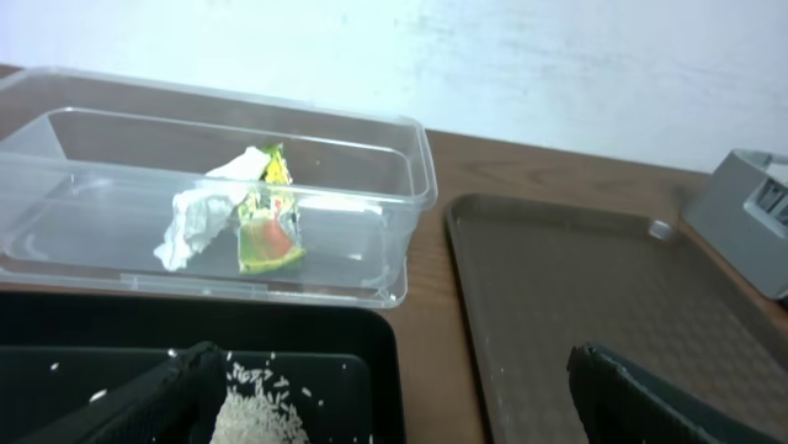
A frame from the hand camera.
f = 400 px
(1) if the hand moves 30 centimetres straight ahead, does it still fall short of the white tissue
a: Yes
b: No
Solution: b
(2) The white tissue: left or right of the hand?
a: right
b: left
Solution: b
